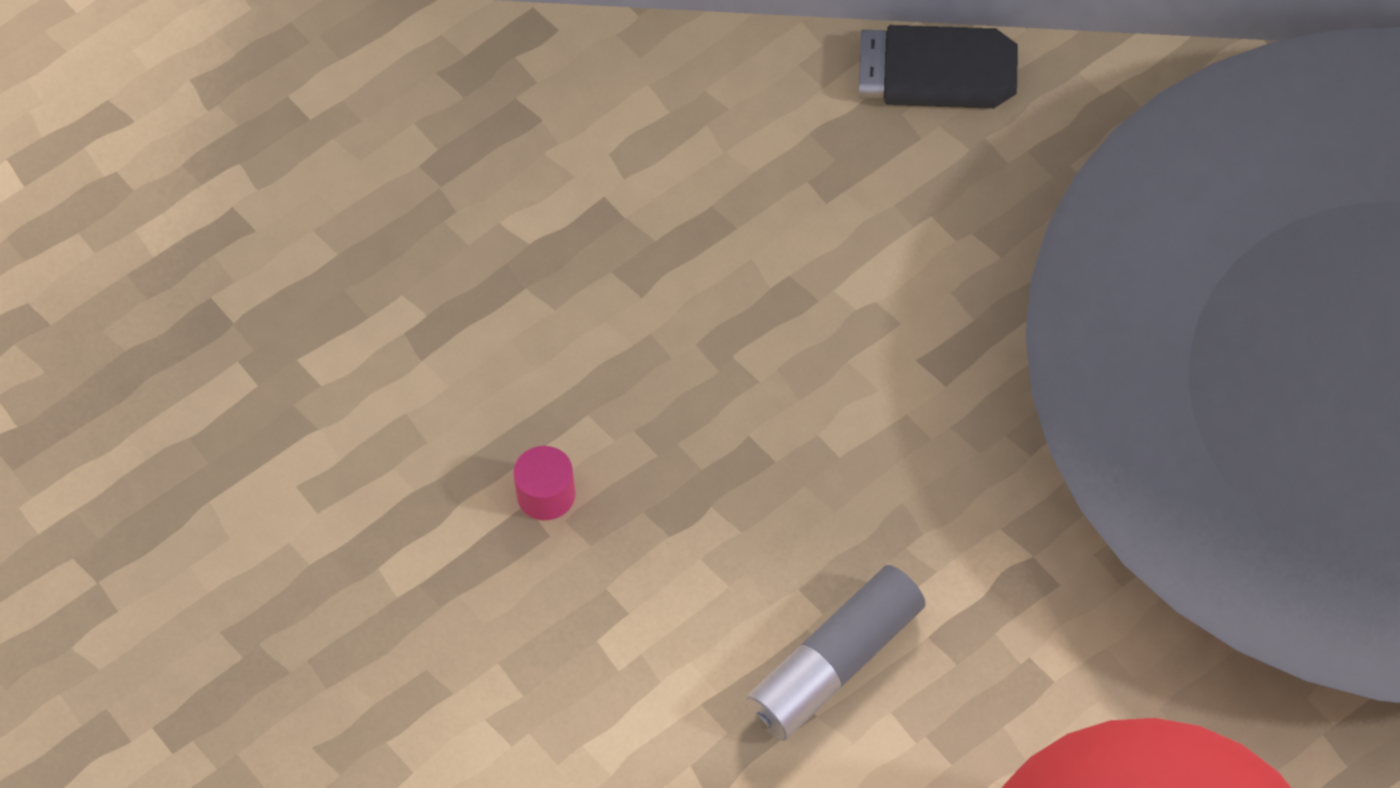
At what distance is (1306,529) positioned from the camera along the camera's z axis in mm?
812

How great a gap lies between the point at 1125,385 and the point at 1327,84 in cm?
10.6

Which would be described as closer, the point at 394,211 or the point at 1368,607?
the point at 1368,607

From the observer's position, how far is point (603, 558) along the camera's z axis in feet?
2.68

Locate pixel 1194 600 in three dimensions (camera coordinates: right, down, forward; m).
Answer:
(0.119, 0.050, 0.783)

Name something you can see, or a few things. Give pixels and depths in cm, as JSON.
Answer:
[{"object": "cap", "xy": [544, 483], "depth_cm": 81.4}]

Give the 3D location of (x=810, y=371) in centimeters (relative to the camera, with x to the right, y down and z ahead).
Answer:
(2.9, -0.6, 84.4)

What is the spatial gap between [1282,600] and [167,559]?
278mm

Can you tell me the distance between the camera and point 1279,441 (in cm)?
82.5

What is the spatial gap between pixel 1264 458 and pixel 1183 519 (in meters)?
0.03

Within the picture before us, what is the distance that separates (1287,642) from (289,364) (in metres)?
0.27

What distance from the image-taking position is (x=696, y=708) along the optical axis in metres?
0.80

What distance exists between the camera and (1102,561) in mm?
813

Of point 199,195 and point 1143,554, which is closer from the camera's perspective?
point 1143,554

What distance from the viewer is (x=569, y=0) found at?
2.967ft

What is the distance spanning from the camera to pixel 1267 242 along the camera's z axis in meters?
0.86

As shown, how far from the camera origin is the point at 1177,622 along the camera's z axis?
31.67 inches

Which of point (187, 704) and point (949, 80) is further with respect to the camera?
point (949, 80)
